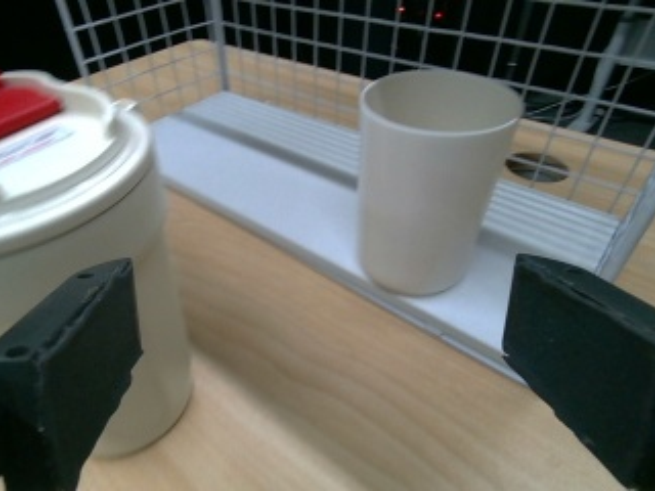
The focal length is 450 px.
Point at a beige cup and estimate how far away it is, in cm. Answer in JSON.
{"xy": [434, 179], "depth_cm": 20.0}
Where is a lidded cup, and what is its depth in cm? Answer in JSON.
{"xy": [13, 236], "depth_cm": 11.3}
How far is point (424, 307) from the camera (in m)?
0.246
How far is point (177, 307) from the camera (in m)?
0.192
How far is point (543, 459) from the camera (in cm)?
19.7
